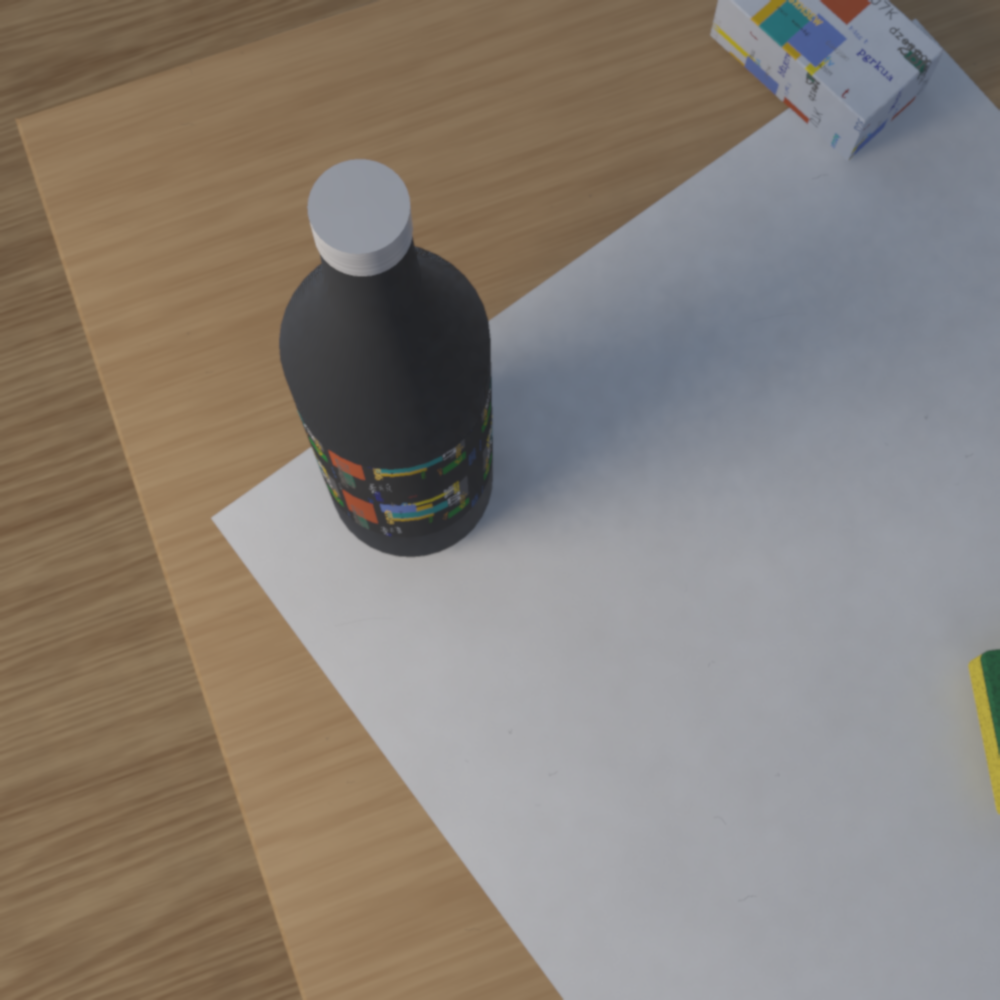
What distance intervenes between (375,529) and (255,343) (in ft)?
0.42

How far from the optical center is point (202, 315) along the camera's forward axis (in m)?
0.81

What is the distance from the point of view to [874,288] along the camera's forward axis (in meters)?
0.81

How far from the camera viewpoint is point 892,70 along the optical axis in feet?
2.61

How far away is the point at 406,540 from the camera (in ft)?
2.45

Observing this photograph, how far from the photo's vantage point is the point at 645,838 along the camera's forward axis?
0.75 metres

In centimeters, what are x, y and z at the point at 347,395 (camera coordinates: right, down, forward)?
(-5.2, -3.6, 58.4)

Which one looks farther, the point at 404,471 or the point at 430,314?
the point at 404,471

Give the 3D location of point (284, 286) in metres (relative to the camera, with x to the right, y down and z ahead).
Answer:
(-0.103, -0.102, 0.815)

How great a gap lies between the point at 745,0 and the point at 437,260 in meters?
0.29

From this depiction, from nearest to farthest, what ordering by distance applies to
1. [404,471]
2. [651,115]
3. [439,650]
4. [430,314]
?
[430,314] < [404,471] < [439,650] < [651,115]

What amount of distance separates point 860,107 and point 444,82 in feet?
0.67

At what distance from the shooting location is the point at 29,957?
1360 millimetres

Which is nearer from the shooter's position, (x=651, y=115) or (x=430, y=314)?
(x=430, y=314)

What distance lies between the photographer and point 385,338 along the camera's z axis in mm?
559

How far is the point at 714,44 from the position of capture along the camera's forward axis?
0.85m

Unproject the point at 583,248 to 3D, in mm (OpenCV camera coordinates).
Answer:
(40, -121, 820)

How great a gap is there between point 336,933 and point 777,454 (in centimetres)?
29.5

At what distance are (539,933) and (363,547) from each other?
0.622ft

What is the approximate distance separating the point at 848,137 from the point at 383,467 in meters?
0.32

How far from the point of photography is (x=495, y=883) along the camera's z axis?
74.4cm

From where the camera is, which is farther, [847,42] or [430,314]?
[847,42]

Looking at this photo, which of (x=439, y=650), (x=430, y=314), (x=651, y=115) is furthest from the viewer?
(x=651, y=115)
